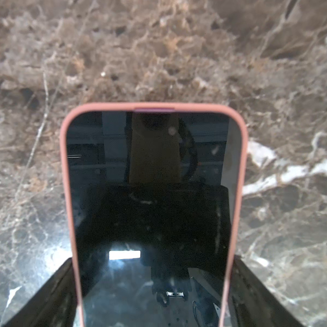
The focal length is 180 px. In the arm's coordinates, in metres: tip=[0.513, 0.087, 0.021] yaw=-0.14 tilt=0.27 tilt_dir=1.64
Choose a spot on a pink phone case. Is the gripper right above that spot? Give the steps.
Pink phone case: at (151, 184)
Going straight down, the gripper lands at: (151, 266)
Gap right in the image ≈ 0.001 m
Gap up in the image ≈ 0.044 m
Image right, in the arm's axes = (cos(yaw), sin(yaw)) = (cos(-0.14), sin(-0.14)) = (0.990, -0.140)
Image up, in the arm's axes = (-sin(yaw), cos(yaw)) = (0.140, 0.990)
Move = gap right · image right + gap up · image up = 0.001 · (0.990, -0.140) + 0.044 · (0.140, 0.990) = (0.007, 0.043) m
Goal = tip + move = (0.513, 0.087) + (0.007, 0.043) = (0.520, 0.130) m
Distance to move = √(0.007² + 0.043²) = 0.044 m
Lined up (within 0.02 m)? 0.044 ≥ 0.02, so no
